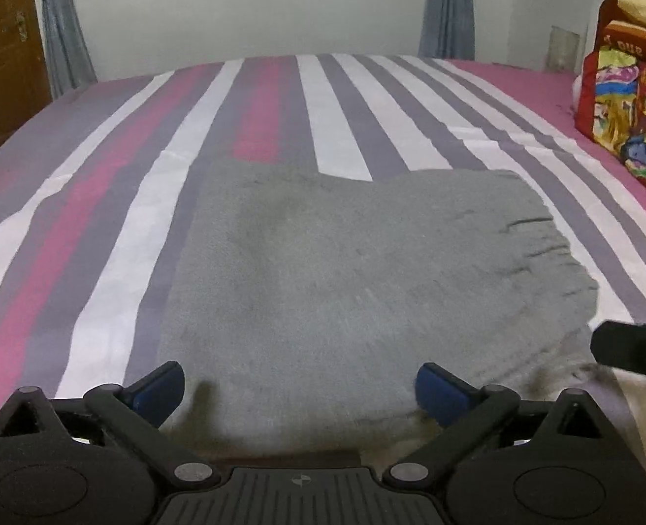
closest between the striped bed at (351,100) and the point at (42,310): the point at (42,310)
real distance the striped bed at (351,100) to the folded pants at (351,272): 18.8 inches
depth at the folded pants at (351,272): 8.9 inches
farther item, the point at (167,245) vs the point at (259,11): the point at (259,11)
